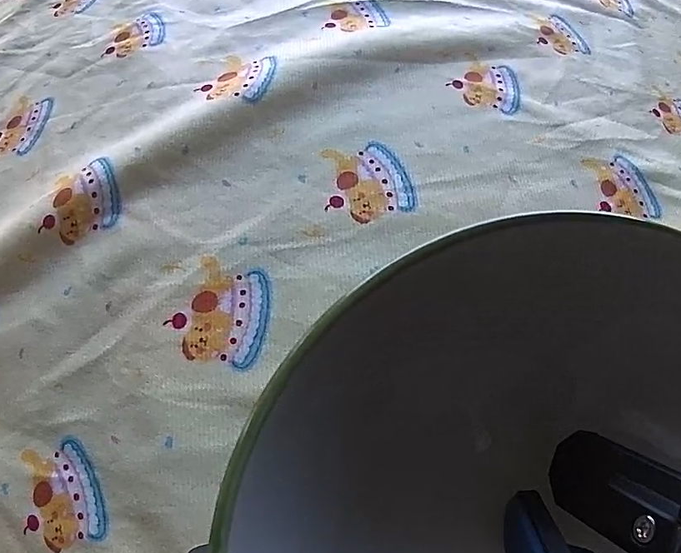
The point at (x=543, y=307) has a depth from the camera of 10.0cm.
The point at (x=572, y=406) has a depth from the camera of 10.9cm.
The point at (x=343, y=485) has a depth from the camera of 8.8cm.
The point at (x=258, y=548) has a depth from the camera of 7.1cm.
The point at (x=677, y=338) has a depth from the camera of 9.5cm.
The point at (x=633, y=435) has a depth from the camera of 10.4cm.
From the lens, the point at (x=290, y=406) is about 7.9cm away.
